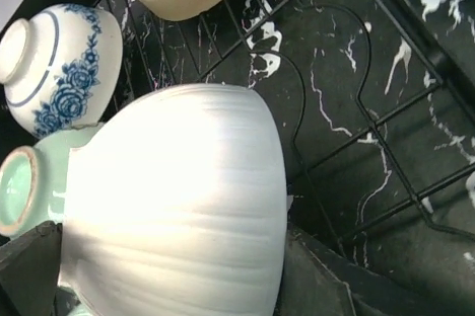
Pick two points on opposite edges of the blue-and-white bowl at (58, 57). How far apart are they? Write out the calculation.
Physical span ≈ 8.8 cm
Edges: (3, 84), (121, 52)
Apparent span = sqrt((121 - 3)^2 + (84 - 52)^2) = 122 px
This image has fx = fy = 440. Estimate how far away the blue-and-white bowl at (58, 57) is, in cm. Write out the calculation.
Distance from the camera = focal length * physical span / apparent span = 440 * 8.8 / 122 = 31.7 cm
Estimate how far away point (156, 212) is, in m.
0.122
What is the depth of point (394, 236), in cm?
19.4
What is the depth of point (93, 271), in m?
0.134
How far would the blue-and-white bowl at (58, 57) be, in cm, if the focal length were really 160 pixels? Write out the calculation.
Distance from the camera = focal length * physical span / apparent span = 160 * 8.8 / 122 = 11.5 cm
